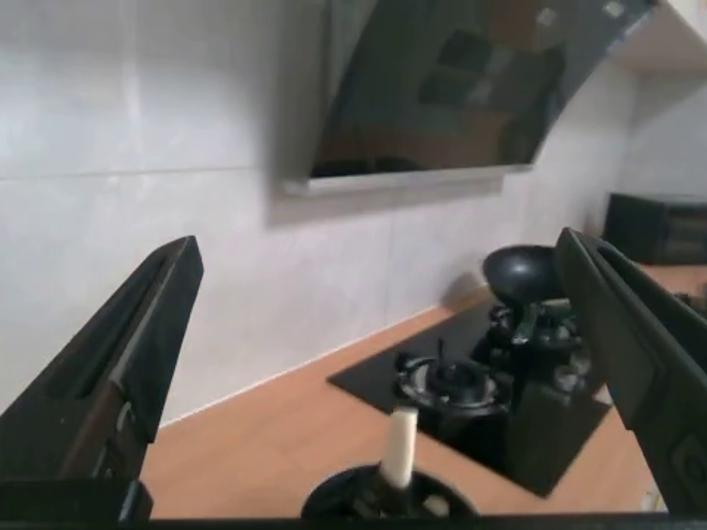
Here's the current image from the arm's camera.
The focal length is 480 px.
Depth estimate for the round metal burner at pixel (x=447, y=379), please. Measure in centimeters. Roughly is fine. about 93 centimeters
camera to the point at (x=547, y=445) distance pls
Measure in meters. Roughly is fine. about 0.81 meters
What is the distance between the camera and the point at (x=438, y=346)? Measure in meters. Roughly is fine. about 1.09 meters
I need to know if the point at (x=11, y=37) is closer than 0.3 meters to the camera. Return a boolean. false
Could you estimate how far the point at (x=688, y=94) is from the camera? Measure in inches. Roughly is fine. about 74 inches
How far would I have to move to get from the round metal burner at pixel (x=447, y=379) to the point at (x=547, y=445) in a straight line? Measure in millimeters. about 208 millimeters
